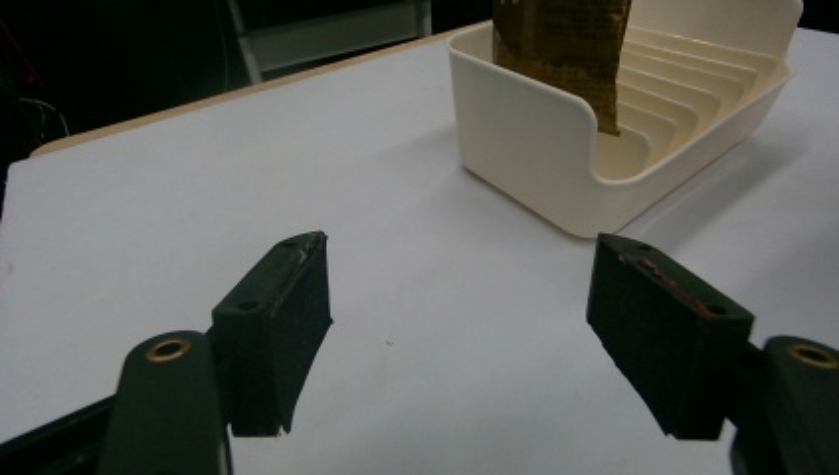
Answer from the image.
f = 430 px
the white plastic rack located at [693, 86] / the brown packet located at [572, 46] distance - 125mm
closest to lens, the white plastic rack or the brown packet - the brown packet
